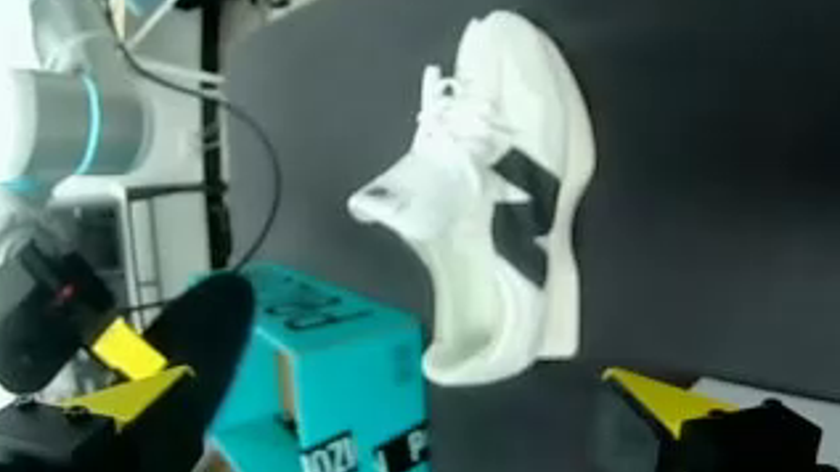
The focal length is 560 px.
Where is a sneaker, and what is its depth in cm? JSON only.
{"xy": [494, 192], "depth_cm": 39.6}
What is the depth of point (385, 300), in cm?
65.3
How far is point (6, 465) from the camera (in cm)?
6.4
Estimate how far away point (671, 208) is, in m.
0.361
